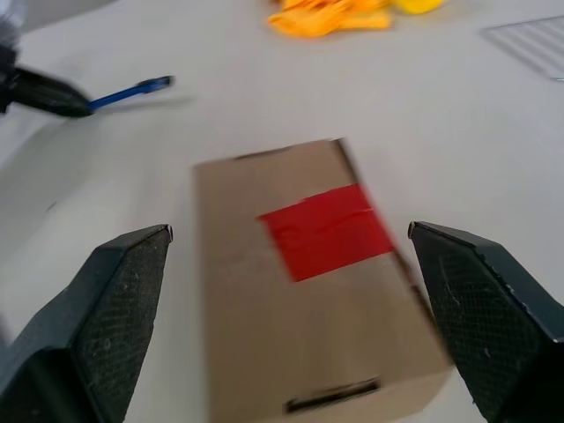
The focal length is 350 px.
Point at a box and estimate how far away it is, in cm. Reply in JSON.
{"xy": [322, 335], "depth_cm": 12.9}
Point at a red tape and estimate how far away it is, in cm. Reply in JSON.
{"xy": [315, 240], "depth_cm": 16.3}
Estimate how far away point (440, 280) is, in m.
0.085
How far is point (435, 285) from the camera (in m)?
0.087
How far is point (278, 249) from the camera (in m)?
0.161
